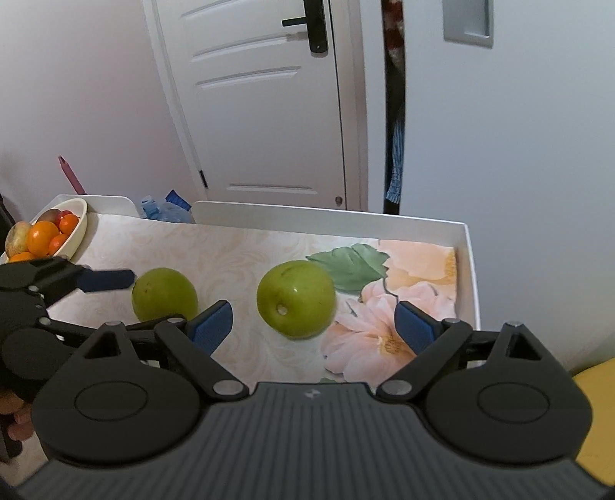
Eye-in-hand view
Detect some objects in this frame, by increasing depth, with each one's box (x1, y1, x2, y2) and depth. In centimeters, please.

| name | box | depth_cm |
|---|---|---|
| green apple | [256, 260, 336, 338] | 17.5 |
| green apple | [132, 268, 199, 322] | 18.3 |
| orange fruit | [59, 213, 79, 235] | 31.7 |
| white fruit bowl | [0, 198, 87, 263] | 35.5 |
| clear plastic bottle | [141, 196, 193, 223] | 97.8 |
| white door | [156, 0, 346, 209] | 110.5 |

